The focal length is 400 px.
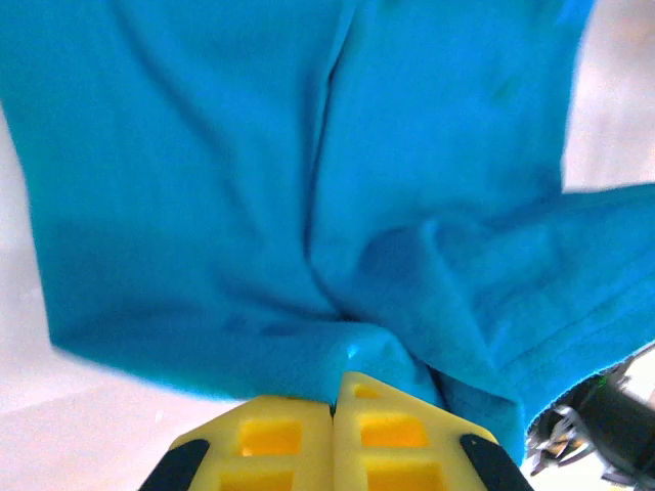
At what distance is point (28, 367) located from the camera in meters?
0.110

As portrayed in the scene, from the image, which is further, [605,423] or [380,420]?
[605,423]

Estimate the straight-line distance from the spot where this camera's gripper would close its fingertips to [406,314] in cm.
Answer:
5.3

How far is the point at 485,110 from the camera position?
0.170 m

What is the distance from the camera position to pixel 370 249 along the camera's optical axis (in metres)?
0.154

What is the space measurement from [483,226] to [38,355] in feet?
0.537

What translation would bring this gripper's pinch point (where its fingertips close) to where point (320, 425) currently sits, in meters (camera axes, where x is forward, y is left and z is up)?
(-0.025, 0.003, 0.004)

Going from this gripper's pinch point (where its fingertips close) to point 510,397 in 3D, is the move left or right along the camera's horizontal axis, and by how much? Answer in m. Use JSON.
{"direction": "right", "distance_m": 0.056}

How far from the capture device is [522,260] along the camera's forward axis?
0.520 ft

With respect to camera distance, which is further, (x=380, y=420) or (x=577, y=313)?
(x=577, y=313)

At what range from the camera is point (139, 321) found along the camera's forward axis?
0.114m

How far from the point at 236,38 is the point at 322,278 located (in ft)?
0.266

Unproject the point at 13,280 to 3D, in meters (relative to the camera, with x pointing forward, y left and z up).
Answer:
(0.101, 0.080, -0.009)

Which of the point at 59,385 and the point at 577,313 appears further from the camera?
the point at 577,313

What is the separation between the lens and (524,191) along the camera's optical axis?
0.647ft

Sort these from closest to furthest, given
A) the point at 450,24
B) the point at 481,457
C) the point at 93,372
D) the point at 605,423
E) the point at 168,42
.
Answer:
1. the point at 481,457
2. the point at 168,42
3. the point at 93,372
4. the point at 450,24
5. the point at 605,423

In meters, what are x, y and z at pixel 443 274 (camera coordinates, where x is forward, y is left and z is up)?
(0.143, -0.041, -0.011)

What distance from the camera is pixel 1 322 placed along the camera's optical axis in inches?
4.04

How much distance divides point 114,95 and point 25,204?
3.4 cm

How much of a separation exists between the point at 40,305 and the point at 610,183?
1.036 feet

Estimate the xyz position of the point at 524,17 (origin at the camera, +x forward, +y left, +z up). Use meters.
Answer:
(0.164, -0.081, 0.094)

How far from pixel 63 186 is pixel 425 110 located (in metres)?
0.121

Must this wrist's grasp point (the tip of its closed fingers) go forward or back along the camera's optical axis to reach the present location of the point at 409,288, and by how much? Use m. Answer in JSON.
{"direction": "forward", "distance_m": 0.048}

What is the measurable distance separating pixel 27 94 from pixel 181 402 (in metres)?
0.106

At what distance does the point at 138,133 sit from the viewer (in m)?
0.104

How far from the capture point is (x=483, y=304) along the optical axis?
0.150 m

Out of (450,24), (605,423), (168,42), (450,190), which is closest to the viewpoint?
(168,42)
